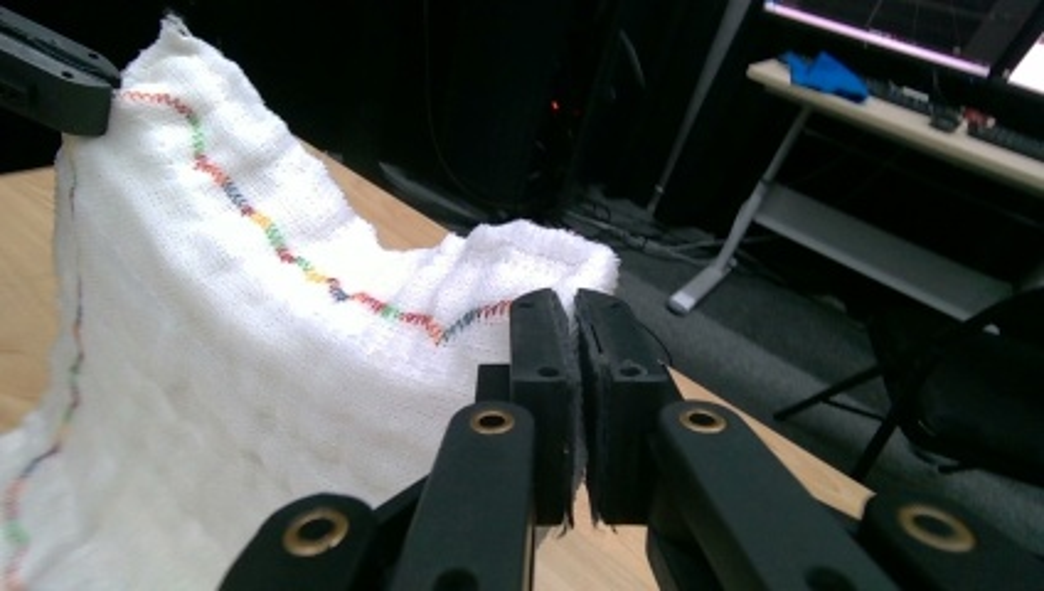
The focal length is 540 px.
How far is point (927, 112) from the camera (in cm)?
132.2
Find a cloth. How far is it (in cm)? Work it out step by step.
Position in the image: (821, 72)
Edges: (785, 61), (863, 83)
Size in pixels = √((863 - 785)² + (83 - 61)²) = 81 px
Physical size ≈ 19.1 cm
Depth = focal length × physical size / size in pixels = 540 × 19.1 / 81 = 127.3 cm
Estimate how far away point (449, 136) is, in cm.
167.3
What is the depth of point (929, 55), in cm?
145.7
